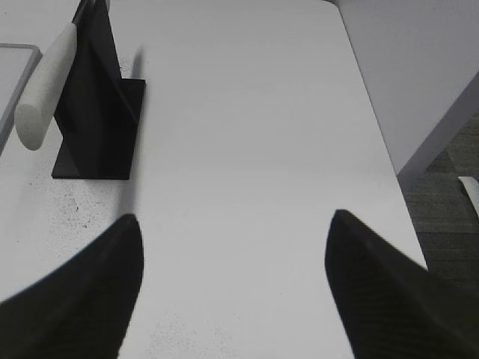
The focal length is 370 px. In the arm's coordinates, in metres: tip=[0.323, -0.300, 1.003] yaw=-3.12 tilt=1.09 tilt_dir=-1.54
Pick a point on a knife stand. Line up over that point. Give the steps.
Knife stand: at (93, 112)
Going straight down, the gripper lands: below the picture
Offset right in the picture ≈ -0.139 m
Offset up in the picture ≈ 0.217 m
Picture right, in the arm's axes = (cos(yaw), sin(yaw)) = (cos(-3.12), sin(-3.12)) = (-1.000, -0.022)
Picture up, in the arm's axes = (-sin(yaw), cos(yaw)) = (0.022, -1.000)
Move = offset right * picture right + offset up * picture up = -0.139 * (-1.000, -0.022) + 0.217 * (0.022, -1.000) = (0.144, -0.214) m
Target = tip + move = (0.323, -0.300) + (0.144, -0.214) = (0.467, -0.514) m
Distance to move = sqrt(0.144^2 + (-0.214)^2) = 0.258 m
Already lined up (within 0.02 m)? 0.258 >= 0.02, so no
